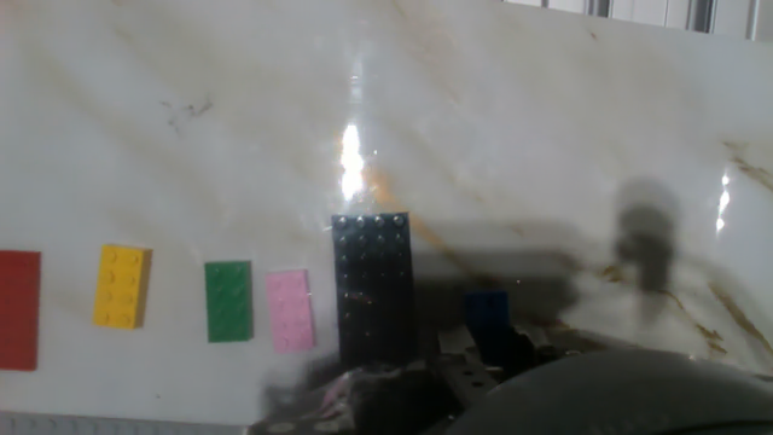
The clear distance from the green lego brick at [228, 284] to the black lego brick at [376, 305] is 3.3 cm.
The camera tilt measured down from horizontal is 87°.
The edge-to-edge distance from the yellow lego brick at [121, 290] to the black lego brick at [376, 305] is 7.2 cm.
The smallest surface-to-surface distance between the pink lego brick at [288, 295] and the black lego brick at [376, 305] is 1.0 cm.
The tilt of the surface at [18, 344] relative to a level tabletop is 2°.
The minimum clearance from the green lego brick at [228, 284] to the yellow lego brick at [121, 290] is 2.2 cm.
